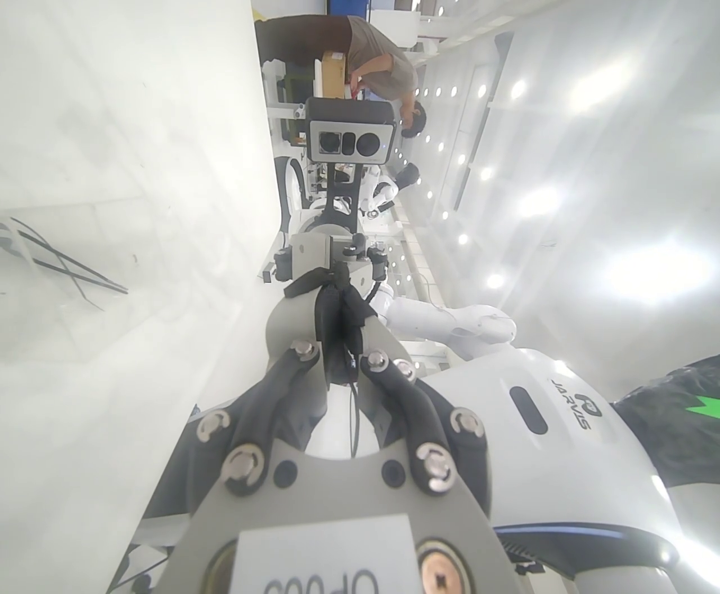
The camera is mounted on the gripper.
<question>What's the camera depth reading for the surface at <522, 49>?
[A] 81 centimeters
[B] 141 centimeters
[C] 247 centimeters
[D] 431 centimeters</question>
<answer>D</answer>
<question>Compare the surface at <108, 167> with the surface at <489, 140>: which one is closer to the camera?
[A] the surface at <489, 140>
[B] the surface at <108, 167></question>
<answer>B</answer>
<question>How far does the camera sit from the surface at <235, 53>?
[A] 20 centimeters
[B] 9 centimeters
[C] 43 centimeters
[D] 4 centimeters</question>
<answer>C</answer>
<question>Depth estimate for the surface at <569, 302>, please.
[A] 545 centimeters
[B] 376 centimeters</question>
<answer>B</answer>
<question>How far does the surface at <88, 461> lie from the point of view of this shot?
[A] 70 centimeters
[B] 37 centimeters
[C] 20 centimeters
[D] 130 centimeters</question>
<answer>C</answer>
